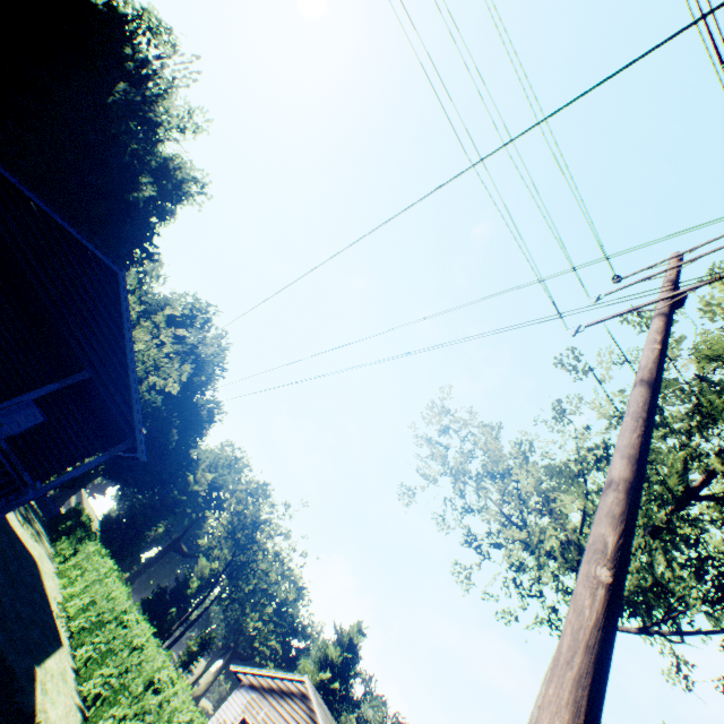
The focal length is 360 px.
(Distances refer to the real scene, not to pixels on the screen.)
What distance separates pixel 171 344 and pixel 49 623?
171 feet

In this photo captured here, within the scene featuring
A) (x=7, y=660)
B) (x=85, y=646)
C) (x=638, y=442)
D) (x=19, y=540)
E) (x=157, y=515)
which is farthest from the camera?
(x=157, y=515)

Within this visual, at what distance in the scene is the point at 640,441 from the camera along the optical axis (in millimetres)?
2795

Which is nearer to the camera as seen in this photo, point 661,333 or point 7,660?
point 661,333

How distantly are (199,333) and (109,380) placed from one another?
66.4 meters

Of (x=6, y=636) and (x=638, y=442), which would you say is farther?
(x=6, y=636)

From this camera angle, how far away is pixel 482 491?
16.3 metres

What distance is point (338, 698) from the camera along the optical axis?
184 ft

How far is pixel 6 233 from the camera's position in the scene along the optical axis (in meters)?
10.4

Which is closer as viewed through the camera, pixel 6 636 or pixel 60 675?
pixel 6 636

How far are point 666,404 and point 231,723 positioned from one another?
27.9 metres

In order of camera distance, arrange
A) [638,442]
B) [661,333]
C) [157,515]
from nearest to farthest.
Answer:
[638,442] → [661,333] → [157,515]

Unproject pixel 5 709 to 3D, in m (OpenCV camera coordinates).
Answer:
(-6.75, 6.58, 6.84)

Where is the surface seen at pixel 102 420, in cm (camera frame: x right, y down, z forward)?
(-974, 219, 1359)

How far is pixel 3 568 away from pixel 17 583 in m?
0.87

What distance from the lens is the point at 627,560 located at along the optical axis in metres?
2.07

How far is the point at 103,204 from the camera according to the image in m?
40.2

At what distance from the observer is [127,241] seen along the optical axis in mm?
46906

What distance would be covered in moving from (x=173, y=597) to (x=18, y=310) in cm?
7212

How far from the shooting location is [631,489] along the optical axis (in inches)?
95.6

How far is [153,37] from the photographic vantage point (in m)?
43.8

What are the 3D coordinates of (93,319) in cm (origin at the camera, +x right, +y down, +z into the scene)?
(-846, -134, 1140)

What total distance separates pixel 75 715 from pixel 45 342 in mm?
12268
